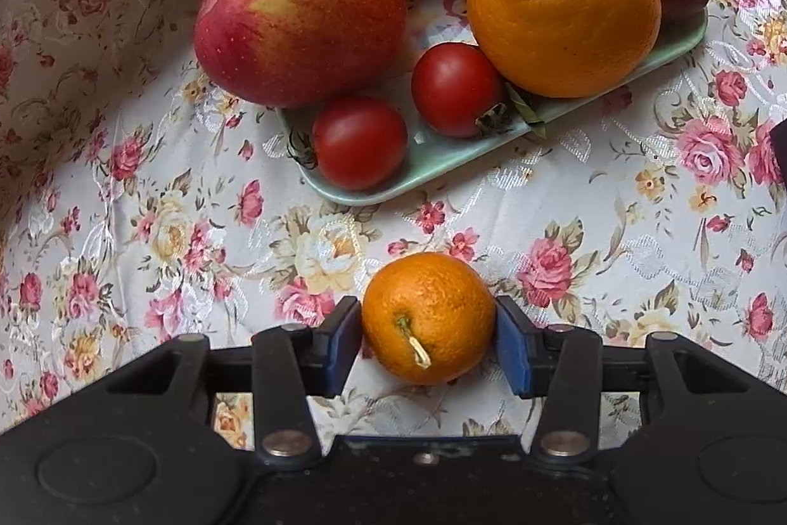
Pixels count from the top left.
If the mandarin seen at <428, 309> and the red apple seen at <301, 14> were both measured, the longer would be the red apple.
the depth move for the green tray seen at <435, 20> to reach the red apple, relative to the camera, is closer
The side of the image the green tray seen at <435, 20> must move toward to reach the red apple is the left.
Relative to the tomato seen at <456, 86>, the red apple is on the left in the image.
